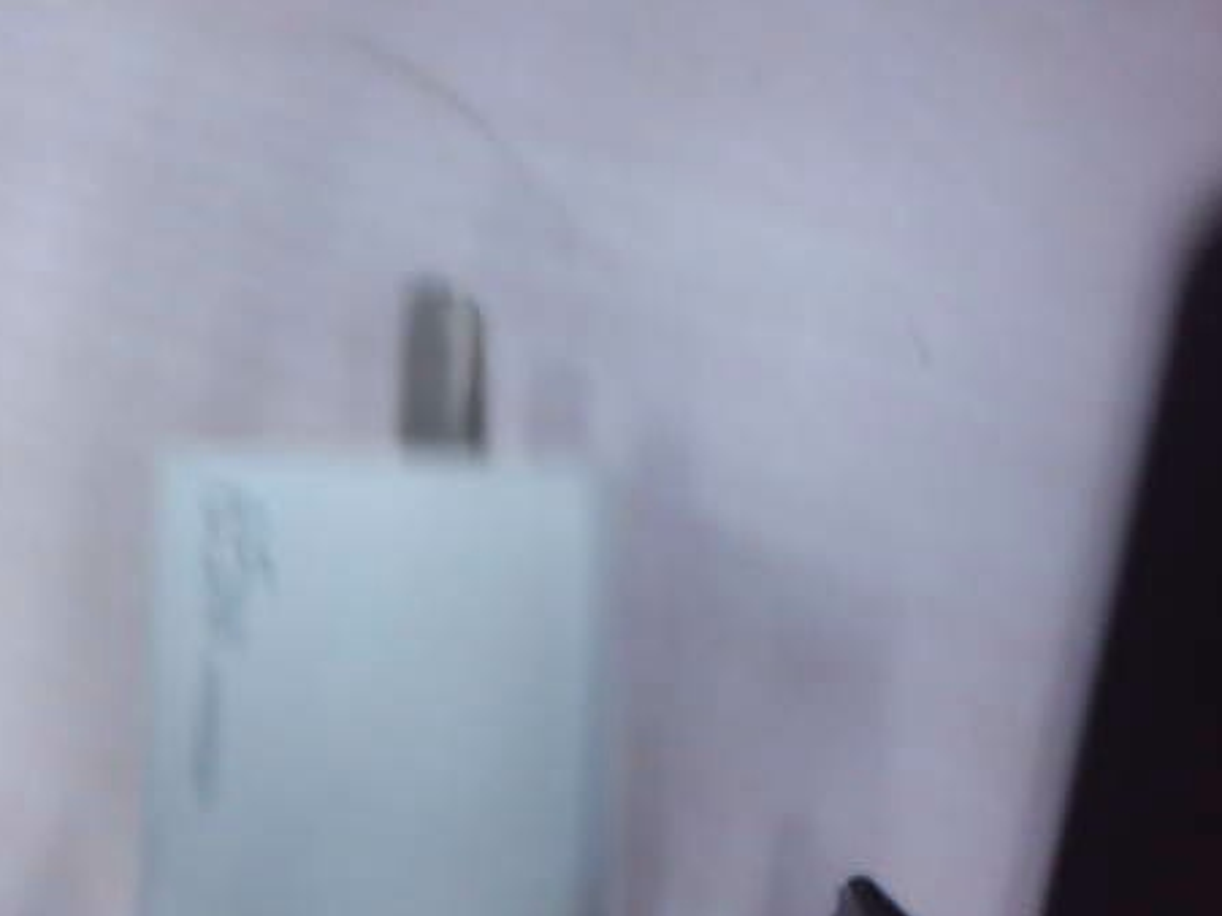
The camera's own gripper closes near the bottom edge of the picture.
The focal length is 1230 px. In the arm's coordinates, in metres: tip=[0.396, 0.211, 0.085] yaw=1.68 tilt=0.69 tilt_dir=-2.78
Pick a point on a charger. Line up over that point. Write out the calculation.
Charger: at (380, 752)
Spot straight below the gripper: (391, 869)
Offset right in the picture ≈ -0.001 m
Offset up in the picture ≈ 0.009 m
Picture right, in the arm's axes = (cos(yaw), sin(yaw)) = (cos(1.68), sin(1.68)) = (-0.109, 0.994)
Picture up, in the arm's axes = (-sin(yaw), cos(yaw)) = (-0.994, -0.109)
Move = offset right * picture right + offset up * picture up = -0.001 * (-0.109, 0.994) + 0.009 * (-0.994, -0.109) = (-0.009, -0.002) m
Target = tip + move = (0.396, 0.211) + (-0.009, -0.002) = (0.387, 0.209) m
Distance to move = sqrt((-0.009)^2 + (-0.002)^2) = 0.009 m
Lined up to begin with (within 0.02 m)? 0.009 < 0.02, so yes
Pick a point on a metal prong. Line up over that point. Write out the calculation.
Metal prong: at (445, 367)
Spot straight below the gripper: (391, 869)
Offset right in the picture ≈ -0.004 m
Offset up in the picture ≈ 0.049 m
Picture right, in the arm's axes = (cos(yaw), sin(yaw)) = (cos(1.68), sin(1.68)) = (-0.109, 0.994)
Picture up, in the arm's axes = (-sin(yaw), cos(yaw)) = (-0.994, -0.109)
Move = offset right * picture right + offset up * picture up = -0.004 * (-0.109, 0.994) + 0.049 * (-0.994, -0.109) = (-0.048, -0.009) m
Target = tip + move = (0.396, 0.211) + (-0.048, -0.009) = (0.348, 0.202) m
Distance to move = sqrt((-0.048)^2 + (-0.009)^2) = 0.049 m
Lined up to begin with (within 0.02 m)? 0.049 >= 0.02, so no
